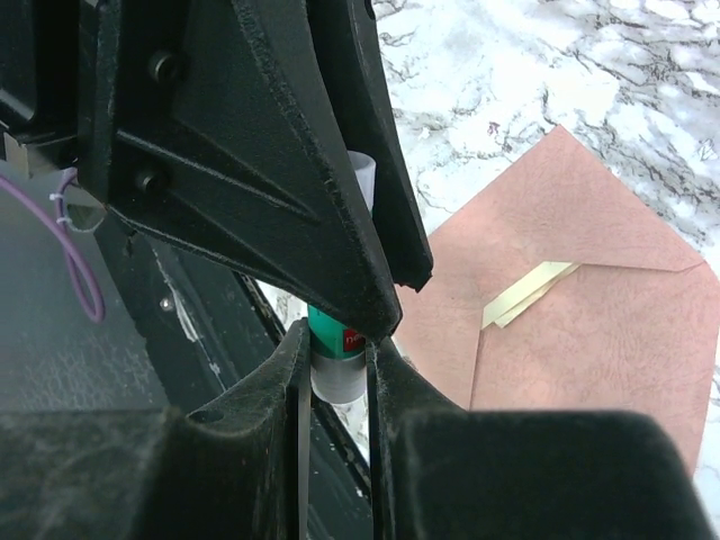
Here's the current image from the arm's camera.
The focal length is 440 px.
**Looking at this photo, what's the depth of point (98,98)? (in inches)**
In camera coordinates, point (98,98) has a depth of 3.7 inches.

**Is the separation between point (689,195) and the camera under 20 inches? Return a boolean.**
True

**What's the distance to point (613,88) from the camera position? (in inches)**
From where the picture was taken, point (613,88) is about 10.0 inches away.

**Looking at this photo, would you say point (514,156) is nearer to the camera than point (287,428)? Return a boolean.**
False

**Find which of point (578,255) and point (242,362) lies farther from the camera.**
Between point (578,255) and point (242,362), the more distant from the lens is point (242,362).

